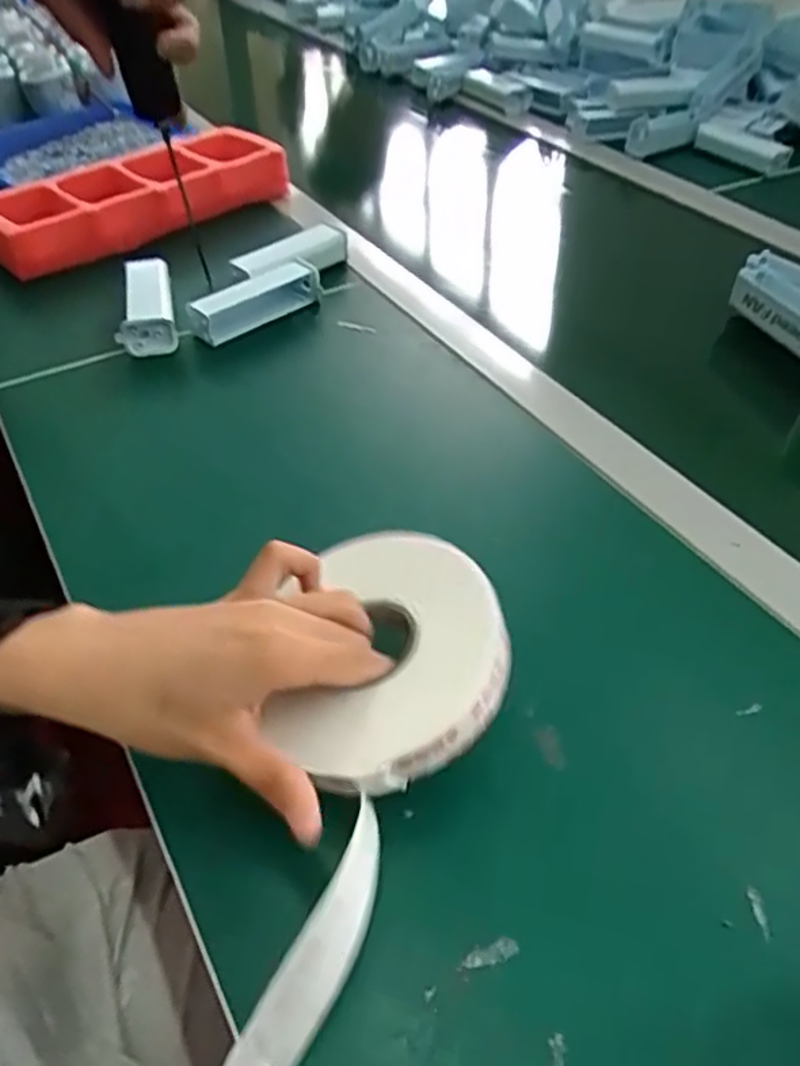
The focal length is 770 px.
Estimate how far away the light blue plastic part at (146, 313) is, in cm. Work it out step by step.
Edge pixels: (138, 259), (148, 357)
Real size ≈ 7.6 cm
Size in the image = √((148 - 138)² + (357 - 259)²) = 99 px
Depth = focal length · real size / size in the image = 770 · 7.6 / 99 = 59.1 cm
